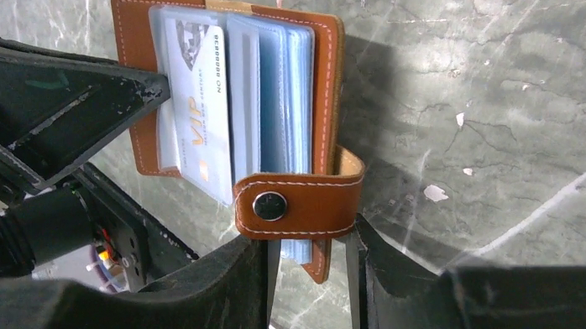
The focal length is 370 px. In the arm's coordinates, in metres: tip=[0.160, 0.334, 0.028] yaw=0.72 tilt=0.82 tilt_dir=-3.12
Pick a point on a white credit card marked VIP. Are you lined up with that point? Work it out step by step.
White credit card marked VIP: at (196, 39)
Spot straight below the gripper: (341, 204)
Offset right in the image: about -0.068 m
Offset up in the image: about 0.069 m
Image right, in the arm's axes = (cos(yaw), sin(yaw)) = (cos(0.72), sin(0.72)) = (0.752, 0.659)
Image up, in the arm's axes = (-sin(yaw), cos(yaw)) = (-0.659, 0.752)
Move = offset right * image right + offset up * image up = -0.068 * (0.752, 0.659) + 0.069 * (-0.659, 0.752) = (-0.097, 0.007) m
Goal = tip + move = (0.160, 0.334) + (-0.097, 0.007) = (0.063, 0.341) m
Distance to move = sqrt((-0.097)^2 + 0.007^2) = 0.097 m
Lined up (within 0.02 m)? 0.097 >= 0.02, so no
